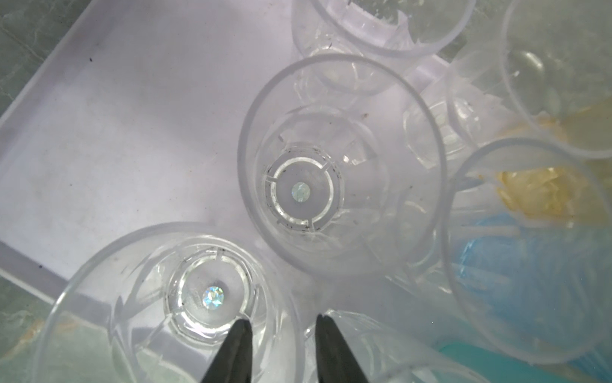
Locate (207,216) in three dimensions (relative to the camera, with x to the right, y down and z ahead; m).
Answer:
(-0.069, 0.016, 0.169)

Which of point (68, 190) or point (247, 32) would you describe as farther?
point (247, 32)

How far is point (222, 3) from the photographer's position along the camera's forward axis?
0.187 metres

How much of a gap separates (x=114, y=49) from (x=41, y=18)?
0.056 m

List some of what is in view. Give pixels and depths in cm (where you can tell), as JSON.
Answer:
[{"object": "clear glass", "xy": [171, 313]}, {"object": "pale lilac tray", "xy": [46, 148], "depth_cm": 15.0}]

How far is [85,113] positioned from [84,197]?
0.054 m

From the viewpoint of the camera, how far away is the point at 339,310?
0.597ft

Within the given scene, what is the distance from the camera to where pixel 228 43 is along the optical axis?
18.5 cm

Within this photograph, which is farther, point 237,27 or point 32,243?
point 237,27

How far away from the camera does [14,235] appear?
14.2cm

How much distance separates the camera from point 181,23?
178mm

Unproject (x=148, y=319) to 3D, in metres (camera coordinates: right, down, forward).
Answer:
(-0.093, 0.071, 0.142)

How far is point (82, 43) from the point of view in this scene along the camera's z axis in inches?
6.28

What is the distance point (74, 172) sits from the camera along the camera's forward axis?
0.502 feet

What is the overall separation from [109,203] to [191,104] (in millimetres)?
83

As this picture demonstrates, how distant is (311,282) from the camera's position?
18.0 centimetres
